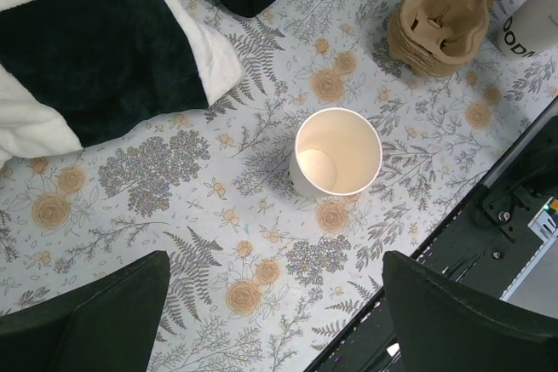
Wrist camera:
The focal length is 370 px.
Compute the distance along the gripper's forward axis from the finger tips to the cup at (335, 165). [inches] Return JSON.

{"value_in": 10.1}

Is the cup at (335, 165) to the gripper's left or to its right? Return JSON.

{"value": "right"}

